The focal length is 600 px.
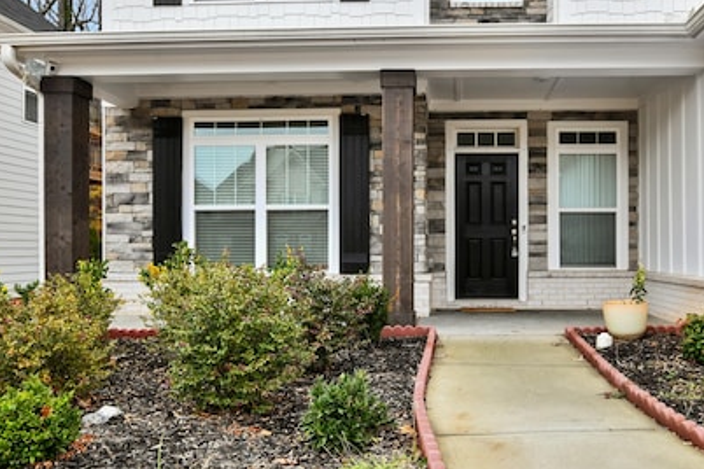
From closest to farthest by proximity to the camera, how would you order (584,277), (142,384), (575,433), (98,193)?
(575,433) < (142,384) < (584,277) < (98,193)

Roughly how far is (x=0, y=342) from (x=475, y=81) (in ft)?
17.3

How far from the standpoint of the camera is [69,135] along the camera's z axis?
6.85m

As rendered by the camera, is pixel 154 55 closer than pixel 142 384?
No

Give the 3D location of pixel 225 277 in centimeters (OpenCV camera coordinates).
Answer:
(-79, 28, 396)

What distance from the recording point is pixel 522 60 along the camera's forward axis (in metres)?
6.07

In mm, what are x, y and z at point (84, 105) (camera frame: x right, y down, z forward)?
(-2882, -1389, 7108)

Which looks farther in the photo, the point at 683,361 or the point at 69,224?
the point at 69,224

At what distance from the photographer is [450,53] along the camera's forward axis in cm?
615

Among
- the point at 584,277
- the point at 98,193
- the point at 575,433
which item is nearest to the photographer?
the point at 575,433

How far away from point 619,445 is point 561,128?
18.5 ft

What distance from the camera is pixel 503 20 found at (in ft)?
26.0

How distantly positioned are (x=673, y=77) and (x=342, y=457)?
5850 mm

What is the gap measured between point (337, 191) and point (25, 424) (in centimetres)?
503

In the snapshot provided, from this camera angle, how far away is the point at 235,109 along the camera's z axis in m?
7.92

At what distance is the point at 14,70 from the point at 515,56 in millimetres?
5208

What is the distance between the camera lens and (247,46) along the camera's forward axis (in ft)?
21.0

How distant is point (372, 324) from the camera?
18.0 ft

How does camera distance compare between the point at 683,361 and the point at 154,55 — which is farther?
the point at 154,55

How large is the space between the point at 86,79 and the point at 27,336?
4054mm

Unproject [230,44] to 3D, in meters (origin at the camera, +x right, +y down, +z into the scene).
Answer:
(-1.19, -1.90, 6.39)

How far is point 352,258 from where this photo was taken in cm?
747

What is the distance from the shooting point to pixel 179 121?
7.96 meters
